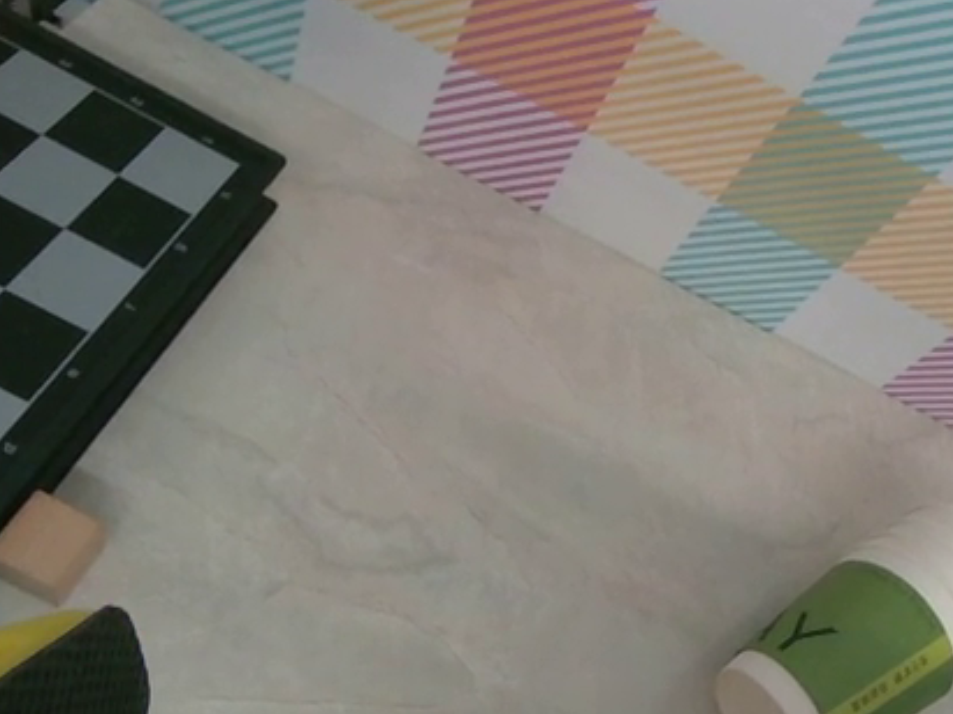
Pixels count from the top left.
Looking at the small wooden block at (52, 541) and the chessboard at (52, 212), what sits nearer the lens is the small wooden block.
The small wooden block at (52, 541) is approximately 3 cm in width.
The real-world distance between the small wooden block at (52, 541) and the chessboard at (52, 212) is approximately 15 cm.
